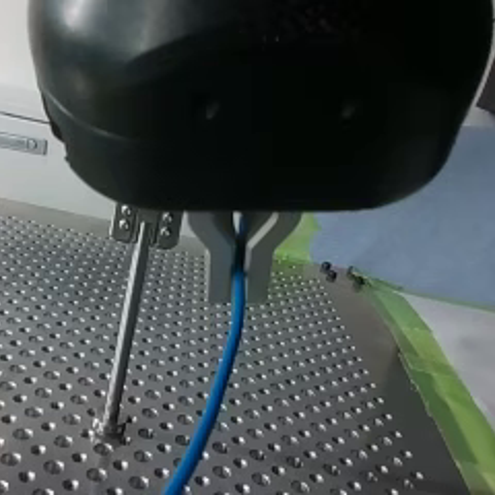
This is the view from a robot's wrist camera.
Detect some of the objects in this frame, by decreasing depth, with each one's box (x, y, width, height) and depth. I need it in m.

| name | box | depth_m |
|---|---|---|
| green tape | [276, 212, 44, 50] | 0.736 |
| silver metal post | [97, 223, 56, 212] | 0.322 |

